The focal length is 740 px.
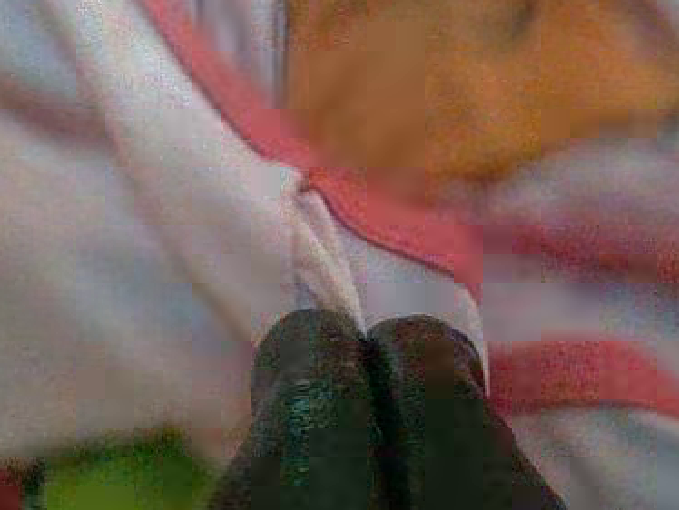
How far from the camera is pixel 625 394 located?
0.105m

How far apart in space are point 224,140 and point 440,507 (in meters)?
0.076

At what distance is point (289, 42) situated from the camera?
0.145 metres

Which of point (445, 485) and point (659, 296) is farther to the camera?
point (659, 296)

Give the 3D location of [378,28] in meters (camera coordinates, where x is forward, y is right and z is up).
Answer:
(0.143, 0.007, 0.043)

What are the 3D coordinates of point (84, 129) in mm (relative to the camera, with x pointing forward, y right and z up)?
(130, -45, 22)

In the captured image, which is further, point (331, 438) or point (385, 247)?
point (385, 247)

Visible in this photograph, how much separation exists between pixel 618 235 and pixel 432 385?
0.060m

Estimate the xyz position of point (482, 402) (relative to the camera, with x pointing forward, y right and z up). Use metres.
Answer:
(0.074, 0.014, -0.015)

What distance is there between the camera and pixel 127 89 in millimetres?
123

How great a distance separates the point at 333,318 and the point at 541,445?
4.0 centimetres

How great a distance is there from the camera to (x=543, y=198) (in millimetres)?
124

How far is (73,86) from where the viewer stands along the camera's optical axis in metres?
0.130

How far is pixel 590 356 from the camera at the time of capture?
0.110 meters

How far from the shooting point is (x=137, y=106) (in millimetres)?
121

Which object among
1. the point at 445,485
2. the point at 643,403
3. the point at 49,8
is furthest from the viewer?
the point at 49,8

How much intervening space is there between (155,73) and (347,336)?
6.4cm

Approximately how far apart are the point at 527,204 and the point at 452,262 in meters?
0.021

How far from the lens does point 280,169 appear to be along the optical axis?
0.383 feet

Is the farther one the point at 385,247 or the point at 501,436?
the point at 385,247

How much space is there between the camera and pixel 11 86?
135 millimetres

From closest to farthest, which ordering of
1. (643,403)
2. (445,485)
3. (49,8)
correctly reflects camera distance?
(445,485), (643,403), (49,8)

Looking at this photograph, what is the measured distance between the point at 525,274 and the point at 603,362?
0.019m
